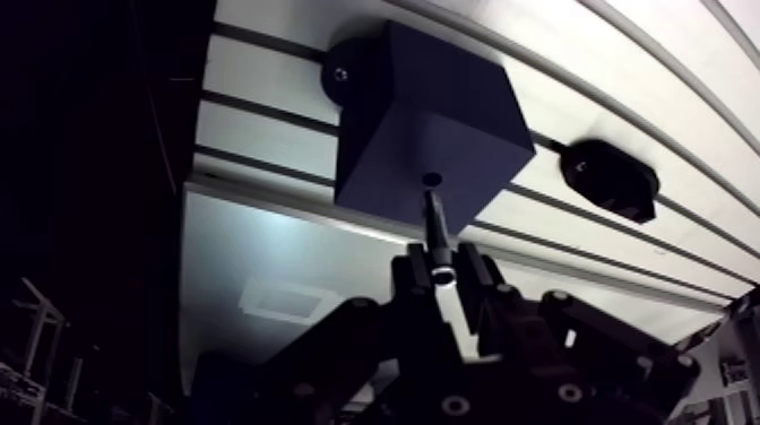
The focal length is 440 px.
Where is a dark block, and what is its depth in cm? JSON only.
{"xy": [435, 123], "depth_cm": 17.9}
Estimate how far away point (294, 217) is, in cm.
32.8
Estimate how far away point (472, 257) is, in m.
0.159
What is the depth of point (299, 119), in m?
0.273
